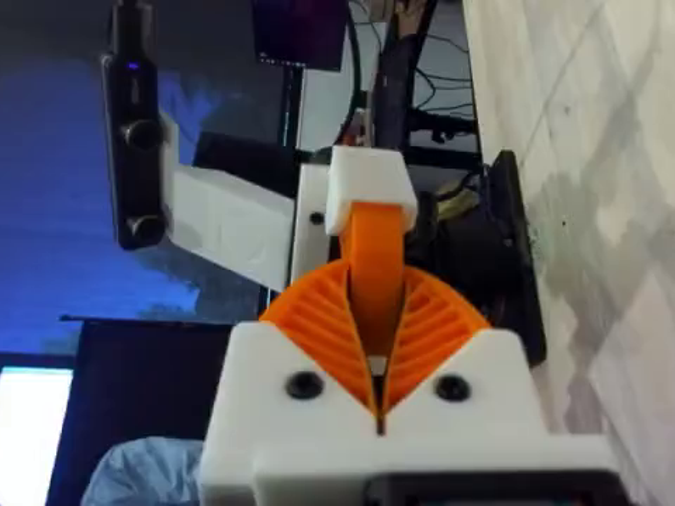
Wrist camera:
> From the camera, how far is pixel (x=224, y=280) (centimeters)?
I'd estimate 226.8 centimeters.
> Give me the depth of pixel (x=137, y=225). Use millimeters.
329 millimeters or so.
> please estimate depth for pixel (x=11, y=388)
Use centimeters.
Maybe 209.4 centimeters.
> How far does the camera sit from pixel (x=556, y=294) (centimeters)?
That's 37.7 centimeters.
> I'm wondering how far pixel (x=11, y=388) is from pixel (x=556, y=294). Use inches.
About 90.2 inches, straight-line.
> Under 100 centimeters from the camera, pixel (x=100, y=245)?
no
